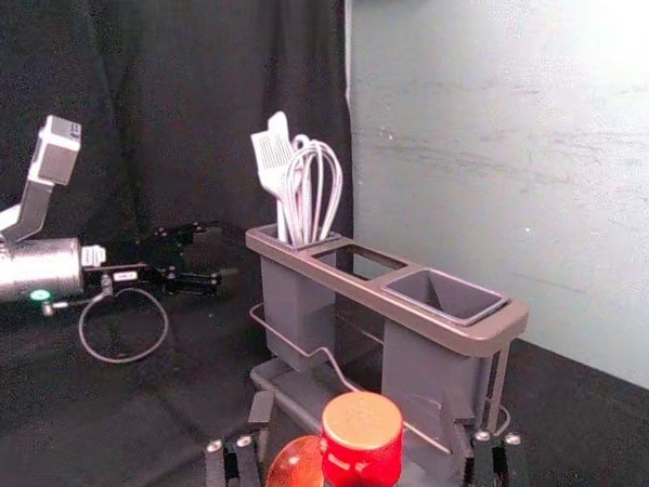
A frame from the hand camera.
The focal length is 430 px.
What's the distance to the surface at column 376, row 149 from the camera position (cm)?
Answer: 95.0 cm.
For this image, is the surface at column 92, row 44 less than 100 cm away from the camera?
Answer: Yep.
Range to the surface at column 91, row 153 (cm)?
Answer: 76.5 cm.
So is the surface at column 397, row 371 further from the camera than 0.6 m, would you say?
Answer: Nope.
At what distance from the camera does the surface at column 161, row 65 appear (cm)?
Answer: 78.7 cm.
